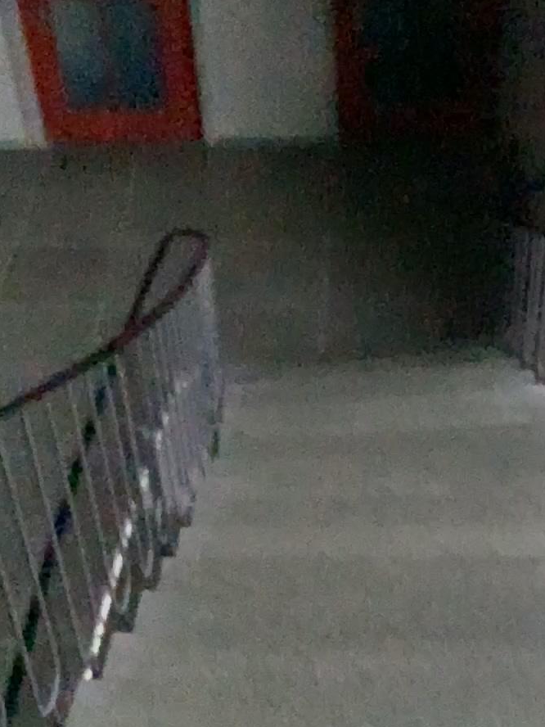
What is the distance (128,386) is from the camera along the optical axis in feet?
12.8

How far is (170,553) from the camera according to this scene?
411 cm

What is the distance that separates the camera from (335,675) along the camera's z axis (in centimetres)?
321

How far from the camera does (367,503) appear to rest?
15.2 feet

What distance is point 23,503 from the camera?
2846mm

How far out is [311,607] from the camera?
144 inches

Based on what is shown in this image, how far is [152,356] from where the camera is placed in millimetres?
4280

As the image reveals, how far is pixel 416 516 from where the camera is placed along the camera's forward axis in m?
4.48
